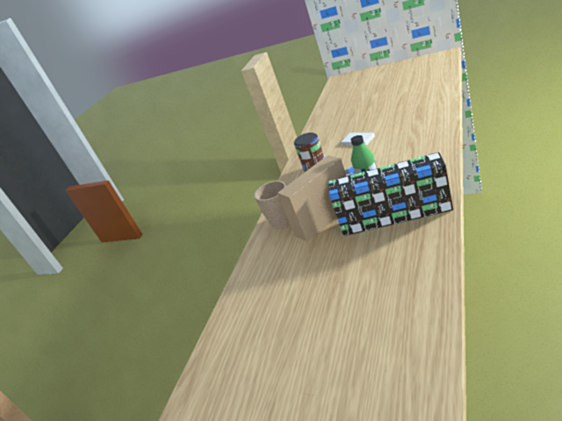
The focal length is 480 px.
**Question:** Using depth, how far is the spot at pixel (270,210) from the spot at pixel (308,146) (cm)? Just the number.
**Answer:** 26

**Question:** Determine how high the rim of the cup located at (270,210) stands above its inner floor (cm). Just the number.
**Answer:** 10

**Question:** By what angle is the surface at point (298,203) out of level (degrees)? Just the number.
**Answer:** 90

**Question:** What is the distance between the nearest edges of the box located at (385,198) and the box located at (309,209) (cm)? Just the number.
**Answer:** 3

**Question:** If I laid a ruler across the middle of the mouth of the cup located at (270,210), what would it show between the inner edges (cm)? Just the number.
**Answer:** 8

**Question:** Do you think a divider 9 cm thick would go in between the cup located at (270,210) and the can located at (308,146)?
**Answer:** Yes

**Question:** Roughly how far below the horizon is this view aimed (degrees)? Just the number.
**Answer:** 32

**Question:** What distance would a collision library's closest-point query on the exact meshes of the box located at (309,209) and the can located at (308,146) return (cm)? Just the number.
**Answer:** 17

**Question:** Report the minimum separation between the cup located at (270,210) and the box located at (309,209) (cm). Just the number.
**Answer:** 4

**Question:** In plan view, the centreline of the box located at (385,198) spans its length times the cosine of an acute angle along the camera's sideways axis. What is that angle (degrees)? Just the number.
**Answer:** 3

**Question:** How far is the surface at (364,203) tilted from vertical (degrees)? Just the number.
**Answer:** 0

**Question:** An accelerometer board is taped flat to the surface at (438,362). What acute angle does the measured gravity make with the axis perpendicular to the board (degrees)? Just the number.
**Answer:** 0

